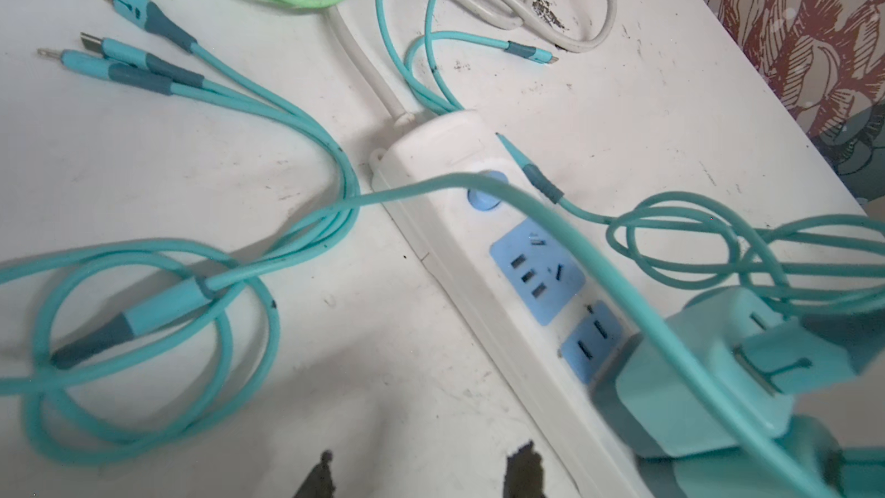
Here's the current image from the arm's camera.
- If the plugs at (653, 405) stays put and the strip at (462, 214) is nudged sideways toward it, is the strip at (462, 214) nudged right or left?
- right
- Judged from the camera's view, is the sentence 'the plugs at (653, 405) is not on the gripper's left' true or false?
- true
